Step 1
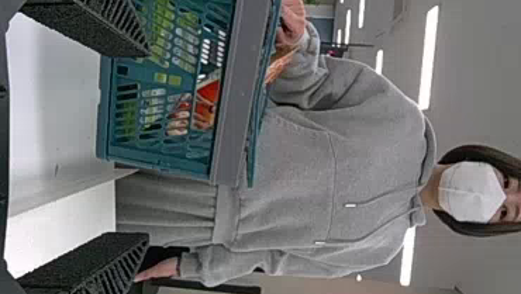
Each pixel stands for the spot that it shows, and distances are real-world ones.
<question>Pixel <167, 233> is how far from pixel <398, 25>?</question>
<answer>It's about 5627 mm.</answer>
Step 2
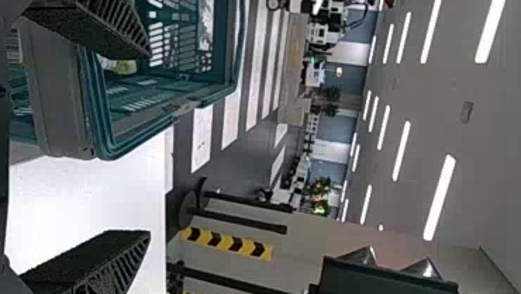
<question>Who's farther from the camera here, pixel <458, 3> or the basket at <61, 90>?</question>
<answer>The more distant is pixel <458, 3>.</answer>
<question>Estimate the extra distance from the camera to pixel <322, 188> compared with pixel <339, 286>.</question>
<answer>8880 mm, approximately.</answer>
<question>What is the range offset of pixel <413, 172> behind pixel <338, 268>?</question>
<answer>Around 3554 mm deeper.</answer>
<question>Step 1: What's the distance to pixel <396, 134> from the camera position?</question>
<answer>About 679 mm from the camera.</answer>
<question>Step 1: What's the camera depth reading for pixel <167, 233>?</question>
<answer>Looks like 685 mm.</answer>
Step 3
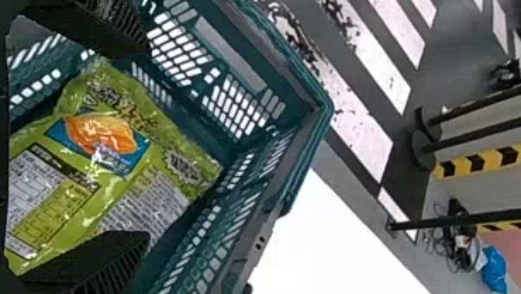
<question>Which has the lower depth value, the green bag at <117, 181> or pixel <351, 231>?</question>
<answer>The green bag at <117, 181> is in front.</answer>
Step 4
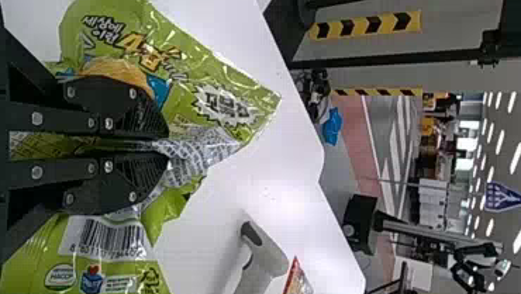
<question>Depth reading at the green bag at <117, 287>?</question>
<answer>Roughly 217 mm from the viewpoint.</answer>
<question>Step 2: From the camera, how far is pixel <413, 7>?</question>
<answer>I'd estimate 7266 mm.</answer>
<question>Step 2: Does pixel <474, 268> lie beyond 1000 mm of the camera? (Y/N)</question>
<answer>Y</answer>
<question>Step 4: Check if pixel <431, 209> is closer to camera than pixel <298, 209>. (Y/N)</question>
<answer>N</answer>
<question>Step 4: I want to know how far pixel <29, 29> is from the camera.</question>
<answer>246 mm, roughly.</answer>
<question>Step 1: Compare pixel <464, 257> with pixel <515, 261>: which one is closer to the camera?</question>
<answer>Looks like pixel <515, 261>.</answer>
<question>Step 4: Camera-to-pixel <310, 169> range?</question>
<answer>I'd estimate 734 mm.</answer>
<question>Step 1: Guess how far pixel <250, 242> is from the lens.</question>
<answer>Close to 684 mm.</answer>
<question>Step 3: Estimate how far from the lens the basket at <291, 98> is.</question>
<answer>Around 292 mm.</answer>
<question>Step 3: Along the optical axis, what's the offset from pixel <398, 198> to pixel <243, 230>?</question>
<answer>My estimate is -1735 mm.</answer>
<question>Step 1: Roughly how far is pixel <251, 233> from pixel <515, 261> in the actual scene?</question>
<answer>Just about 2431 mm.</answer>
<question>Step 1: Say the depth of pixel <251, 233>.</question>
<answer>Its depth is about 689 mm.</answer>
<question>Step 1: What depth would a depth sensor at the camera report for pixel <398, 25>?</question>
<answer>Roughly 5150 mm from the viewpoint.</answer>
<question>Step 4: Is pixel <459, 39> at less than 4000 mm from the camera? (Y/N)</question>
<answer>Y</answer>
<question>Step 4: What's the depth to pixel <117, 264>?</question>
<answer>I'd say 222 mm.</answer>
